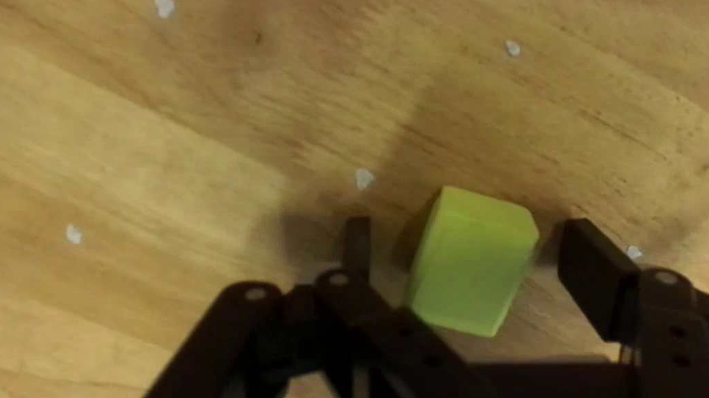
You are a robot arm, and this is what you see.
<question>Point to the table.</question>
<answer>(113, 95)</answer>
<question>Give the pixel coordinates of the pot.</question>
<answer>not in frame</answer>
<question>From the viewpoint of this shot, is point (44, 261) under 70 mm away? (Y/N)</question>
<answer>N</answer>
